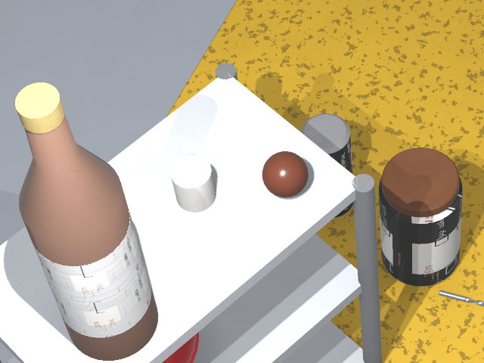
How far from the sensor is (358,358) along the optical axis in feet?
5.137

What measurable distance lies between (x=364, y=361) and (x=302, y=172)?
358 millimetres

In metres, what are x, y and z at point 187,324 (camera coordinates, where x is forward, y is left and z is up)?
(1.233, 0.045, -0.118)

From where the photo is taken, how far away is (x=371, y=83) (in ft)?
5.859

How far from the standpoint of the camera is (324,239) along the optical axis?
167.0 centimetres

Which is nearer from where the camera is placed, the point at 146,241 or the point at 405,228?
the point at 146,241

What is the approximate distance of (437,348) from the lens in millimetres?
1580

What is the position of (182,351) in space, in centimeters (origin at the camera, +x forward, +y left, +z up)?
(139.0, 5.5, -15.8)

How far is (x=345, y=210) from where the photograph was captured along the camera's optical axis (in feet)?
5.500

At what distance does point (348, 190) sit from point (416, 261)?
307 millimetres

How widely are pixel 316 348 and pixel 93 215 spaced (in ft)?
1.855

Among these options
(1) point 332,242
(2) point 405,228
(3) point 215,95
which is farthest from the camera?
(1) point 332,242

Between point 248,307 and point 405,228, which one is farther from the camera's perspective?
point 405,228

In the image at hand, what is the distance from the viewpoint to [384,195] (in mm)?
1526

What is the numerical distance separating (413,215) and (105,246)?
500mm

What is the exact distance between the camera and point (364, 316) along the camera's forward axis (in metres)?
1.474

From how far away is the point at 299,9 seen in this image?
6.108ft
